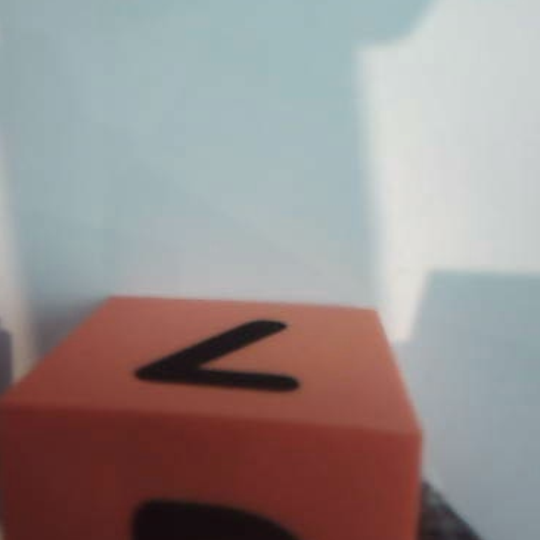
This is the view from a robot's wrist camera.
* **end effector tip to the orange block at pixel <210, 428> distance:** 2.8 centimetres.
